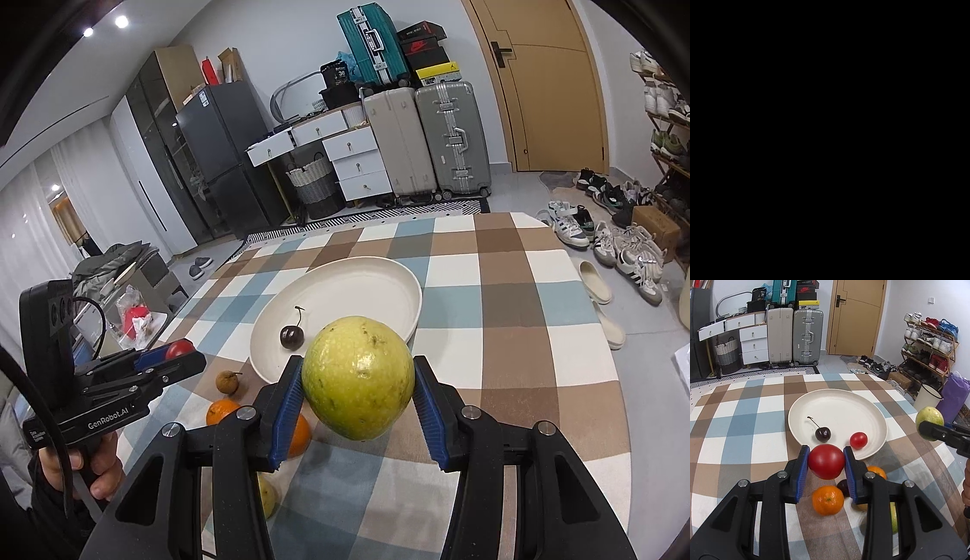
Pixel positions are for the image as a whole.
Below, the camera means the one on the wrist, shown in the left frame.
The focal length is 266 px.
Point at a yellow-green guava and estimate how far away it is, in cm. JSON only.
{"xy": [358, 394], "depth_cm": 9.3}
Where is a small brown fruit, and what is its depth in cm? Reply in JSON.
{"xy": [227, 381], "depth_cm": 27.7}
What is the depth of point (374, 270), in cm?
36.0
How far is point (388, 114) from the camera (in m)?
1.376
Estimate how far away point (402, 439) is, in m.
0.189
